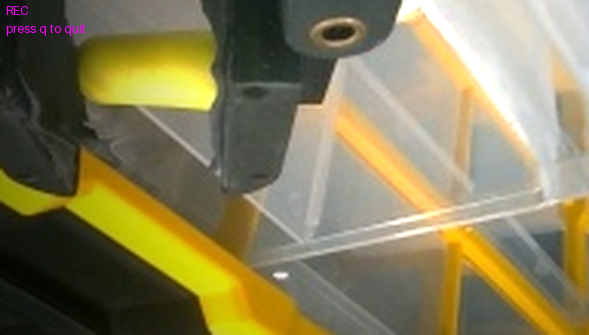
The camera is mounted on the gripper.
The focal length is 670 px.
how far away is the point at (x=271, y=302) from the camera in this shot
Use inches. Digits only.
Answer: 7.8
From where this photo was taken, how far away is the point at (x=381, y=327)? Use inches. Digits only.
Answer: 9.4
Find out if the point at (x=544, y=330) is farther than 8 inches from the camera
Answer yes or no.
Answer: yes
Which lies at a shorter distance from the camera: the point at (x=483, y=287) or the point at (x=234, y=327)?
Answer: point at (x=234, y=327)
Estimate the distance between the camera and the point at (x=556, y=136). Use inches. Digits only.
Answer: 5.7
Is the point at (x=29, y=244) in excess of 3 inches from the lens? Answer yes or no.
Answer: yes
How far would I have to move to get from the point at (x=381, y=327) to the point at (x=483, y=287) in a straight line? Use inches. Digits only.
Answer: 4.3
